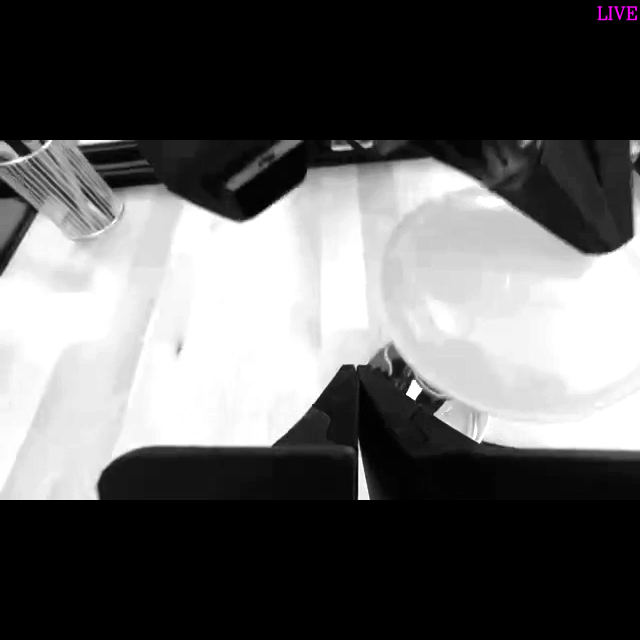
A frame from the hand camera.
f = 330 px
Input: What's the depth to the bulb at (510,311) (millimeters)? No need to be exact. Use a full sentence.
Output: Measured from the camera, the bulb at (510,311) is 131 mm away.
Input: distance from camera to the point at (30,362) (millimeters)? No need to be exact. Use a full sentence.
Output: Relative to the camera, the point at (30,362) sits at a depth of 316 mm.
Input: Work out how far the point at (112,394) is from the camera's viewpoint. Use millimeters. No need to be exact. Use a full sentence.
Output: The scene depth at the point at (112,394) is 290 mm.
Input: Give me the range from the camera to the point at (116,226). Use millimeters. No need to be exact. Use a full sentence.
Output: The distance from the camera to the point at (116,226) is 400 mm.
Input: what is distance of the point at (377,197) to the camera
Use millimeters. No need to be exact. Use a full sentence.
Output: The camera's distance to the point at (377,197) comes out to 376 mm.
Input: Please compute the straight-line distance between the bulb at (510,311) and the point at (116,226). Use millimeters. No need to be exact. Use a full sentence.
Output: The point at (116,226) lies at a distance from the bulb at (510,311) of about 442 mm.
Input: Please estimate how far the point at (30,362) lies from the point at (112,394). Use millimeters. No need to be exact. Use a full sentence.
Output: The 3D distance between the point at (30,362) and the point at (112,394) comes to 105 mm.
